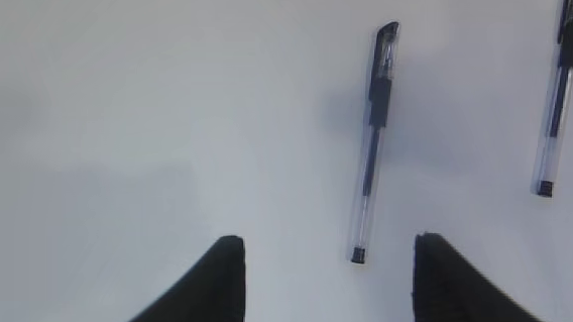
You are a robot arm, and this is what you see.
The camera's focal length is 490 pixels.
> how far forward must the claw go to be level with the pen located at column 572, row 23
About 22.4 centimetres
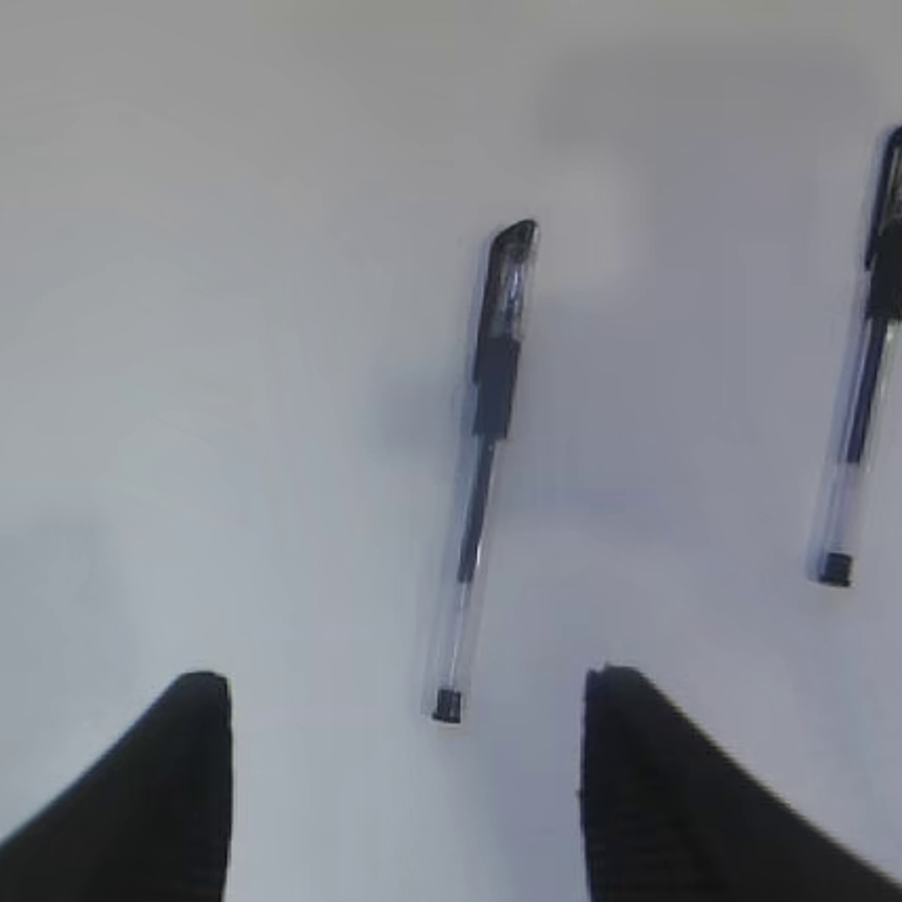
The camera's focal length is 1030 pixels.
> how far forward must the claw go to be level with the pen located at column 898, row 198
About 23.1 centimetres
